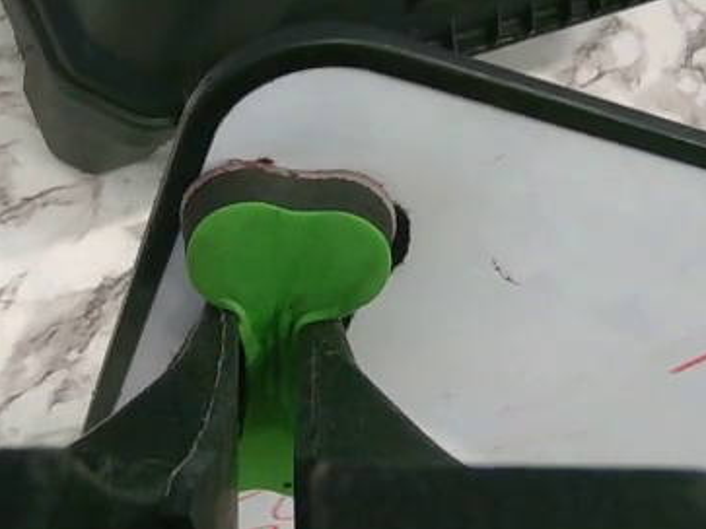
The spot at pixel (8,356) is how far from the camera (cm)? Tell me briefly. About 32.6 centimetres.
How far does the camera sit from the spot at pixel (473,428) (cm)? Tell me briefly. About 20.7 centimetres.
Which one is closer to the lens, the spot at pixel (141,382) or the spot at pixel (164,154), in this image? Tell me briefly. The spot at pixel (141,382).
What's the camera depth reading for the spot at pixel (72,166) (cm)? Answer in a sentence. It's about 35.2 centimetres away.
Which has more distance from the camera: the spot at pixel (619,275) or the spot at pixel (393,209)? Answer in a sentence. The spot at pixel (619,275) sits farther back.
